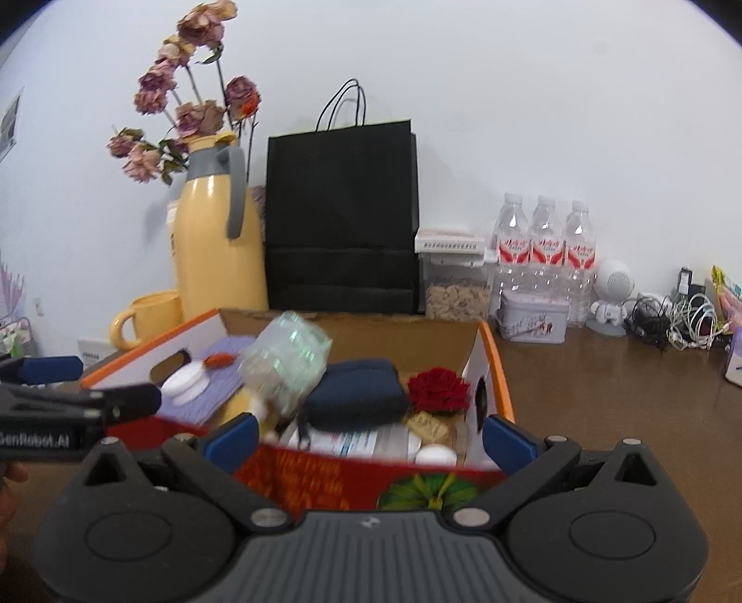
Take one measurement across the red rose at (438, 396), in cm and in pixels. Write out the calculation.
True size ~ 4.1 cm
Edge pixels: (438, 367), (438, 412)
Size in pixels = 412 - 367 = 45 px
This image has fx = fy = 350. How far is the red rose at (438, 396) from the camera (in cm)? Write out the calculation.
Distance = focal length * true size / size in pixels = 350 * 4.1 / 45 = 31.9 cm
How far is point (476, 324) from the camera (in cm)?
35.0
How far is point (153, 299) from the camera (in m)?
0.503
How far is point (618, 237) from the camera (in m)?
0.509
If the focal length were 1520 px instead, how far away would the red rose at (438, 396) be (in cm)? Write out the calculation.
Distance = focal length * true size / size in pixels = 1520 * 4.1 / 45 = 138.5 cm
